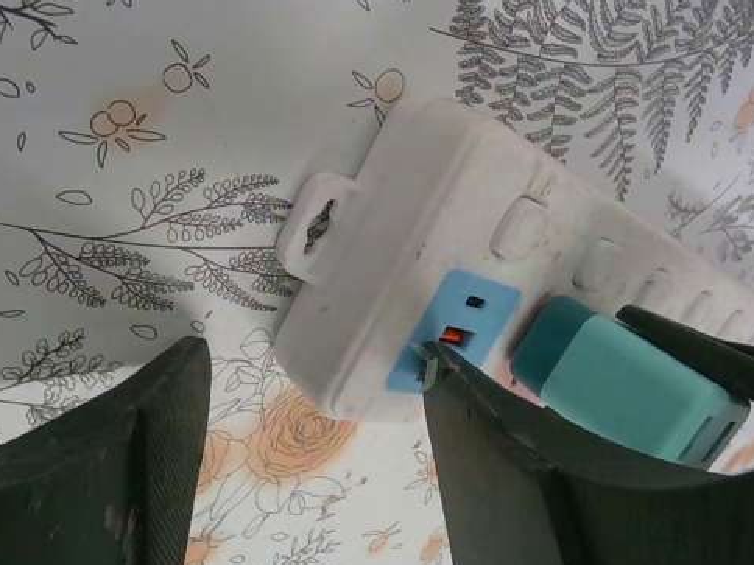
Question: Which way would a fan aimed from the teal plug at (597, 374) at the white power strip at (450, 193) push the air, left or right as seen by the camera?
Answer: left

Question: To put the teal plug at (597, 374) dead centre, is aiming the camera a bit more to the right the correct fix?
Answer: yes

